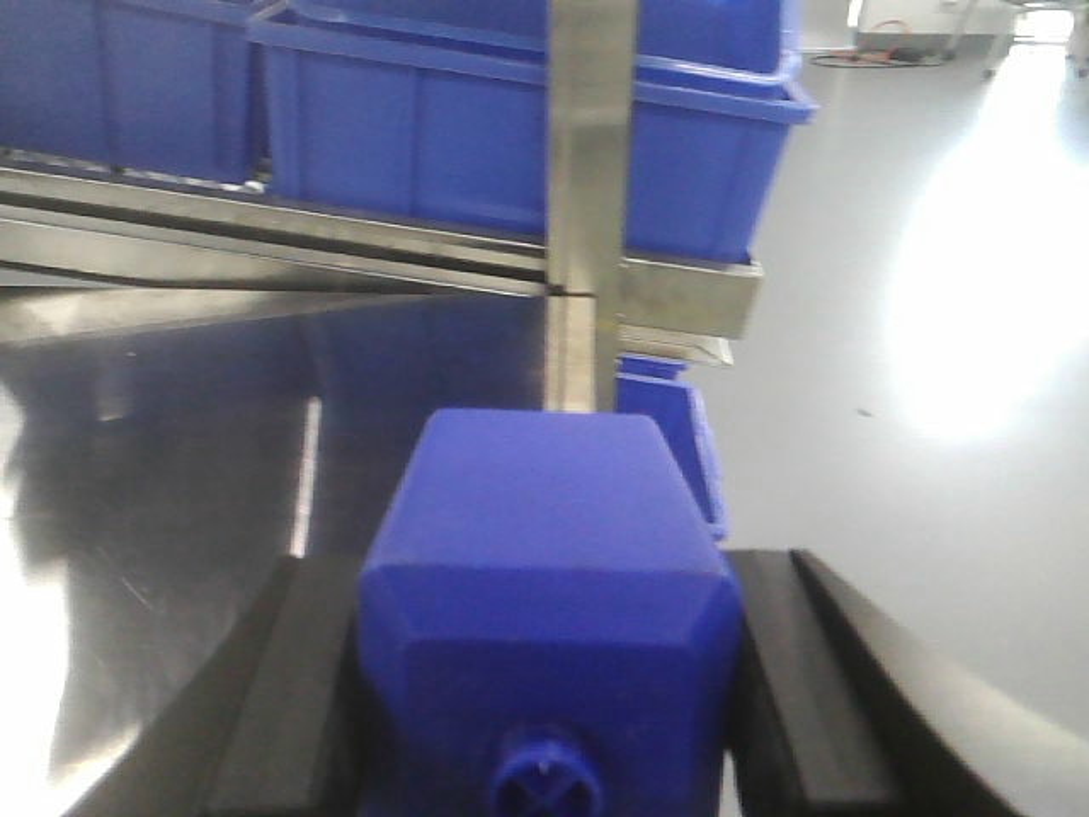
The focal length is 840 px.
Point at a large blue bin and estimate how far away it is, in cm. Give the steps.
Pixel: (550, 603)
Edges: (359, 613), (739, 613)
Span in the image = 739 - 359 = 380 px
True span: about 4.3 cm
Distance = focal length * true span / span in the image = 840 * 4.3 / 380 = 9.5 cm
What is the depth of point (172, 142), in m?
0.791
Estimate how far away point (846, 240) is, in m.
2.545
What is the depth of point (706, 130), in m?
0.720
